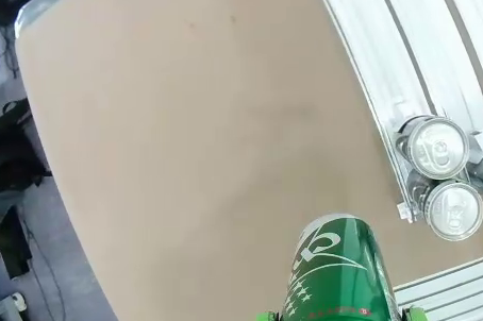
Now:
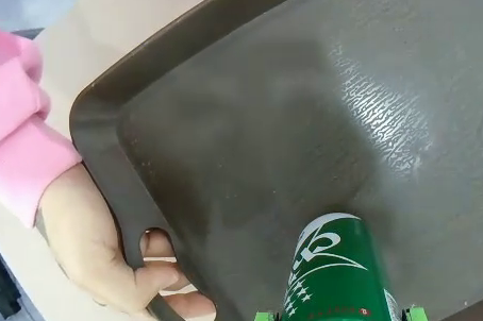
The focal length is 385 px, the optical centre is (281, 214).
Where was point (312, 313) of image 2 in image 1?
on the gripper
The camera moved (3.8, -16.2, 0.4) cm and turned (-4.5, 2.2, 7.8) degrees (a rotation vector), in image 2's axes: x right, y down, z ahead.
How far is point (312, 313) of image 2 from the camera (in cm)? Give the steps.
Same point in image 1: it moves with the camera, so can't triangulate
Estimated depth ≈ 11.8 cm
